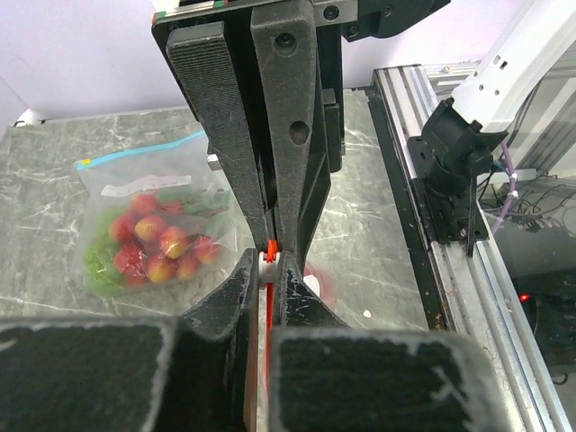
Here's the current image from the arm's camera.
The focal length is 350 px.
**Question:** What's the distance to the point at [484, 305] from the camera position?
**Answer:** Its depth is about 44.7 cm.

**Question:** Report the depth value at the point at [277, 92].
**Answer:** 12.8 cm.

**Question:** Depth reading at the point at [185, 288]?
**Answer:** 48.7 cm, roughly.

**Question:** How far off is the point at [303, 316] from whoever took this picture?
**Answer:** Depth: 8.2 cm.

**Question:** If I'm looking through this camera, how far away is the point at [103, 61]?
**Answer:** Estimated at 64.4 cm.

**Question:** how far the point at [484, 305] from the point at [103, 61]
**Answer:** It comes to 74.1 cm.

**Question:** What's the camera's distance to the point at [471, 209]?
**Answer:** Roughly 47.8 cm from the viewpoint.

